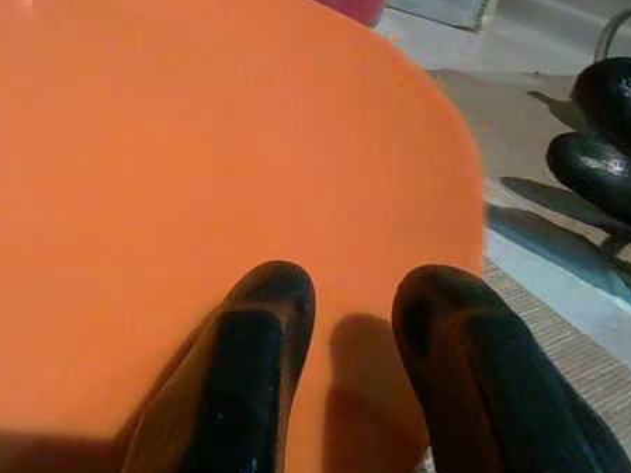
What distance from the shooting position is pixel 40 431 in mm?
83

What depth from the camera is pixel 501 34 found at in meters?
0.533

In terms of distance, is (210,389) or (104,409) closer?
(210,389)

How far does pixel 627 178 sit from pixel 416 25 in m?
0.327

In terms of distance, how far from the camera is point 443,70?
0.372 metres

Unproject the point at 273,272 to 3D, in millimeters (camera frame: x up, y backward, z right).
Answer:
(-6, -93, -7)

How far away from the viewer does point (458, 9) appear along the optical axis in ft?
1.652

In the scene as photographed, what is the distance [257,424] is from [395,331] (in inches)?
1.58

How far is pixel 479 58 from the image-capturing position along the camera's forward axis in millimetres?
442

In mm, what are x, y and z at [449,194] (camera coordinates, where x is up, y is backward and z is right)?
(12, -166, 39)

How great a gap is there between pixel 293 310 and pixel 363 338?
0.105ft

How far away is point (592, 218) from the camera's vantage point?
0.229 m

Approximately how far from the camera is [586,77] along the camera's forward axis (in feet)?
0.532

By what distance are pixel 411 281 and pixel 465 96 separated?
266 millimetres

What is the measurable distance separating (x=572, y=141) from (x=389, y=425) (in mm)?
145

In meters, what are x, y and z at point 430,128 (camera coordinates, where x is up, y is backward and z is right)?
(0.035, -0.188, 0.038)

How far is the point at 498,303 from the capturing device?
0.266 feet

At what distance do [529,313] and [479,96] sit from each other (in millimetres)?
212

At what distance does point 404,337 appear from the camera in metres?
0.092

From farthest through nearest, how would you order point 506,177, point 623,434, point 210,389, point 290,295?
1. point 506,177
2. point 623,434
3. point 290,295
4. point 210,389

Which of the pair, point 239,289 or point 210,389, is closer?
point 210,389

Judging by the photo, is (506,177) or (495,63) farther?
(495,63)

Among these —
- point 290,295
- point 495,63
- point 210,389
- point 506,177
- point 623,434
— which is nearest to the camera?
point 210,389
